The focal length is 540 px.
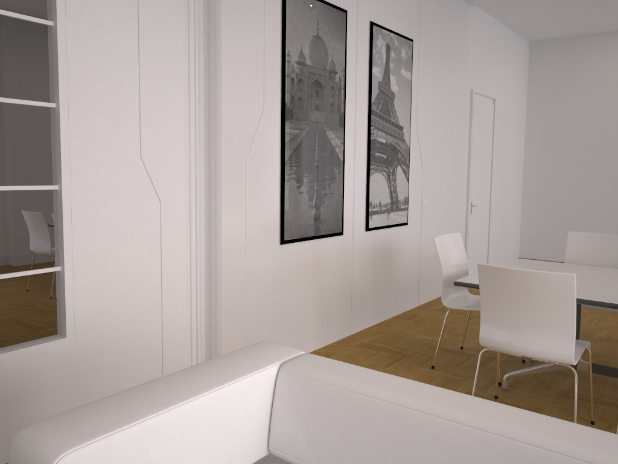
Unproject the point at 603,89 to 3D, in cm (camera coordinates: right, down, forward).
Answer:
(442, -197, 804)

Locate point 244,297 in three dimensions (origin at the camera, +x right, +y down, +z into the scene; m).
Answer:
(-0.43, 0.50, 3.51)

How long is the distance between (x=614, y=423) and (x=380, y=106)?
2940 mm

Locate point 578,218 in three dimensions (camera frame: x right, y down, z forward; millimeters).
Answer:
(4209, -37, 8359)

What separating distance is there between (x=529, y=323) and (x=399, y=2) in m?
3.33

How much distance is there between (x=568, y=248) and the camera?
4386 mm

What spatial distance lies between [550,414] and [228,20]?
301cm

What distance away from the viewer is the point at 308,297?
408 cm

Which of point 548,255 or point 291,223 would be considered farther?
point 548,255

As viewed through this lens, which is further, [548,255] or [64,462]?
[548,255]

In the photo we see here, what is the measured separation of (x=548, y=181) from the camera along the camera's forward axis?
28.2 ft

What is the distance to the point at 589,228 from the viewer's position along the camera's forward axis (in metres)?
8.28

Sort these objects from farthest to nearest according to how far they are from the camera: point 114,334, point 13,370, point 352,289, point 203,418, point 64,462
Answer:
point 352,289 > point 114,334 > point 13,370 > point 203,418 > point 64,462

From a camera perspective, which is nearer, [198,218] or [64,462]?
[64,462]

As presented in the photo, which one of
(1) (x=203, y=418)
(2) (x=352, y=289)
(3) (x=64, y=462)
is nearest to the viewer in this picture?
(3) (x=64, y=462)

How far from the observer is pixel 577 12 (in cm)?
699

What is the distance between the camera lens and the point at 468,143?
269 inches

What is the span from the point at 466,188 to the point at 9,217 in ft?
18.4

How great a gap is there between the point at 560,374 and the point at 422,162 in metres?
2.47

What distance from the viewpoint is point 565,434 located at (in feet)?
3.65

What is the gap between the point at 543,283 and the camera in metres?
2.61

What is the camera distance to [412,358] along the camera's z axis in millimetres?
4030

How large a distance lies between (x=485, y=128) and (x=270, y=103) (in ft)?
14.9
